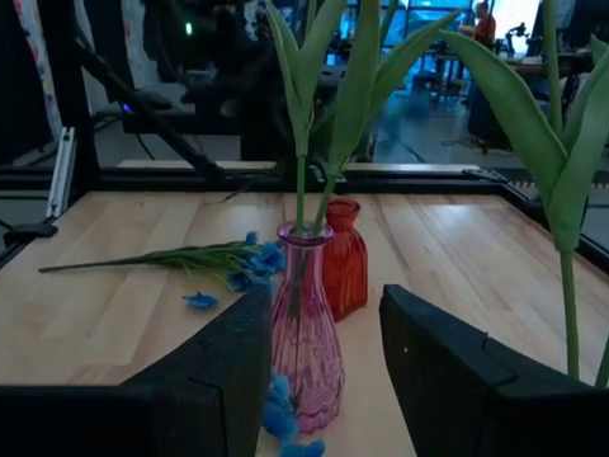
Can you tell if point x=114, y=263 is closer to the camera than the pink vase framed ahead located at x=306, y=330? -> no
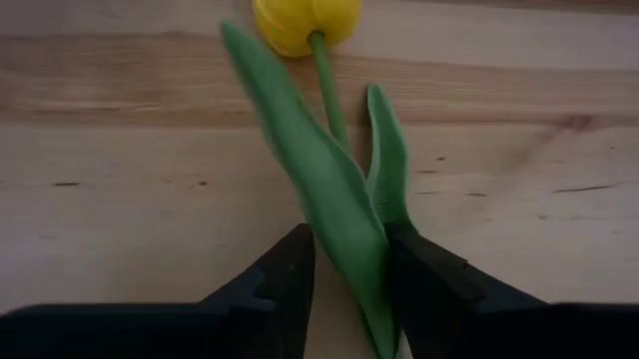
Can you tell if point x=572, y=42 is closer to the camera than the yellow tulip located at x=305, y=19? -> no
